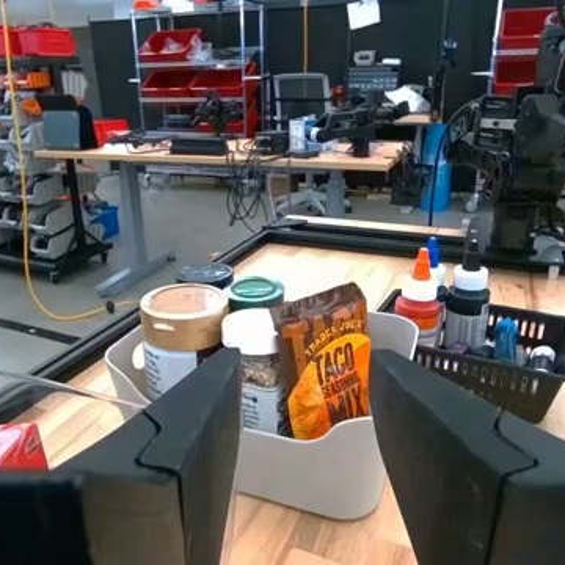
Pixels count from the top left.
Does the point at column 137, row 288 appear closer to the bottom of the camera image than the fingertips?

No.

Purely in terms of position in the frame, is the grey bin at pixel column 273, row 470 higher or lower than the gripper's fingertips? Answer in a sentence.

In the frame, the grey bin at pixel column 273, row 470 appears lower than the gripper's fingertips.

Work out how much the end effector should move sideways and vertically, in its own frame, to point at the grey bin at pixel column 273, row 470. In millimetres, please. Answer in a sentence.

The gripper should go 3 mm to the left and 151 mm down.

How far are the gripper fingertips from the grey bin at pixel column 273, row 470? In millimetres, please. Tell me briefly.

I estimate 214 mm.

